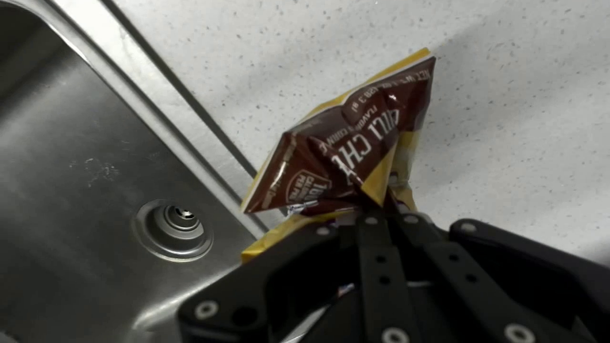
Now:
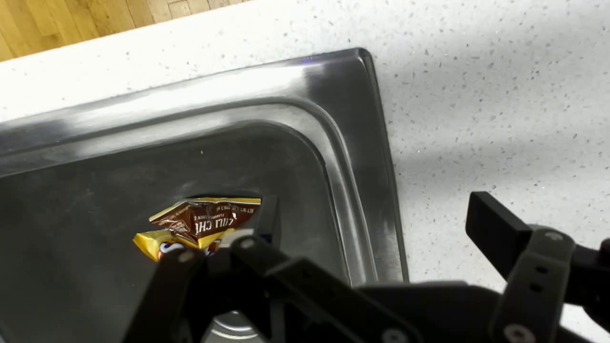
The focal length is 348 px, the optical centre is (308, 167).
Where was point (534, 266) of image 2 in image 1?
on the gripper
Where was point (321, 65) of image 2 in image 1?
out of view
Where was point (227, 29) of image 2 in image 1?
out of view
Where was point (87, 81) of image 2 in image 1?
out of view
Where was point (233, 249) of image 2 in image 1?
on the gripper
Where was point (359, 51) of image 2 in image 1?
out of view
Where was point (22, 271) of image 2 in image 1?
out of view
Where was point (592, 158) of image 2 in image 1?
out of view
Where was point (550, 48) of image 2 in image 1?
out of view
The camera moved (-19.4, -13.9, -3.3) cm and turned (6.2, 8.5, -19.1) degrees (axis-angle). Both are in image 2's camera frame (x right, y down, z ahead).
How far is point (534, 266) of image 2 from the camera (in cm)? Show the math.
In image 1: it moves with the camera, so can't triangulate
Estimated depth ~ 9.1 cm
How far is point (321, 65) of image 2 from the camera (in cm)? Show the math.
In image 1: out of view, so can't triangulate
Estimated depth ~ 23.7 cm
